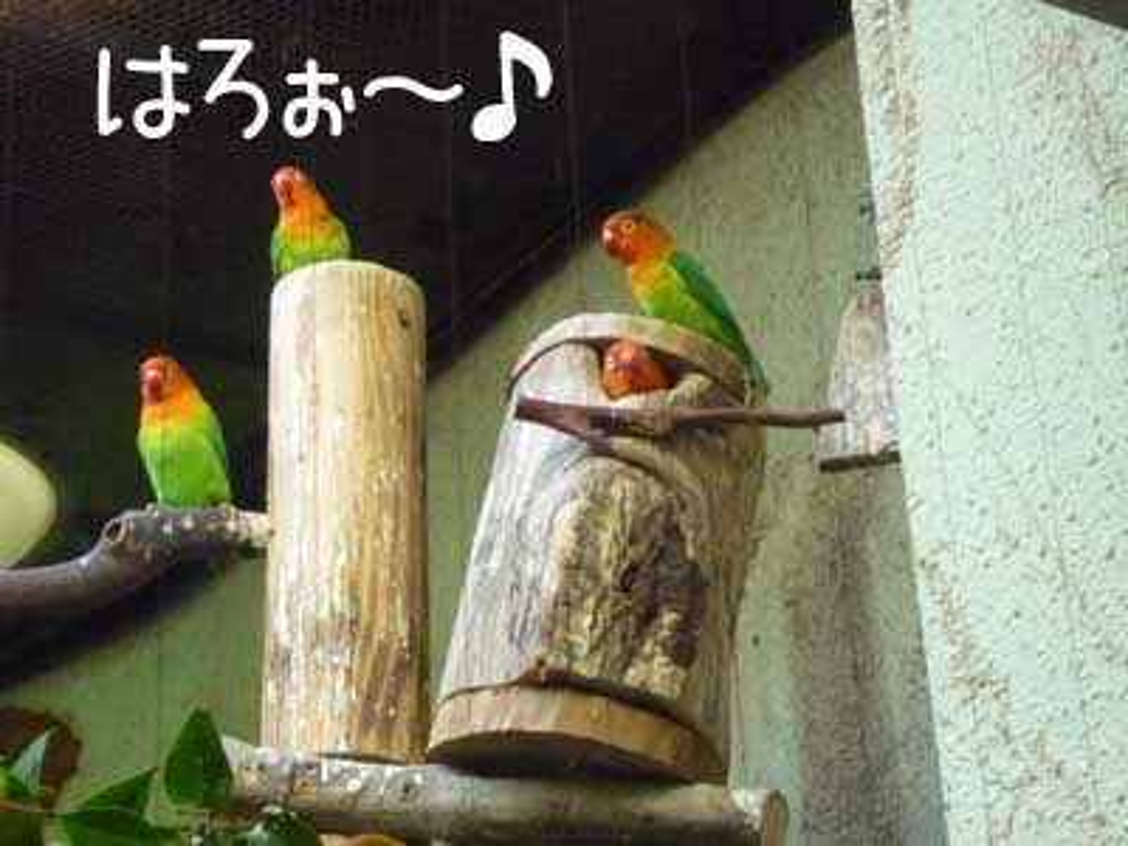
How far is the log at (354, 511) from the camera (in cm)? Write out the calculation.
Opposite edges: (345, 261), (345, 755)
Real size ≈ 30.5 cm
Apparent size = 755 - 261 = 494 px
Focal length ≈ 2800 px
Distance from the camera = focal length × real size / apparent size = 2800 × 30.5 / 494 = 172.9 cm
